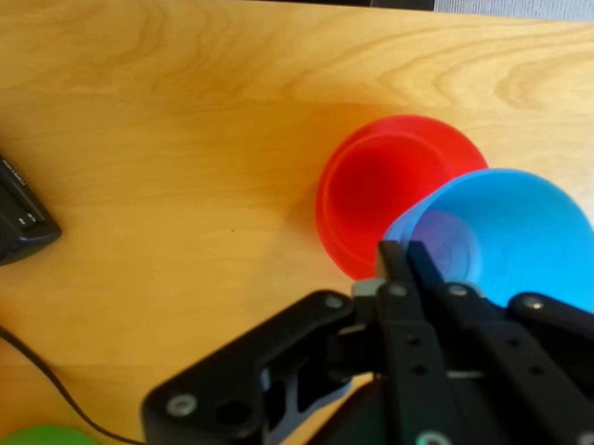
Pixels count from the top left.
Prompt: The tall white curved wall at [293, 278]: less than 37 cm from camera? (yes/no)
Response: I can't answer that: there isn't a tall white curved wall in the photo.

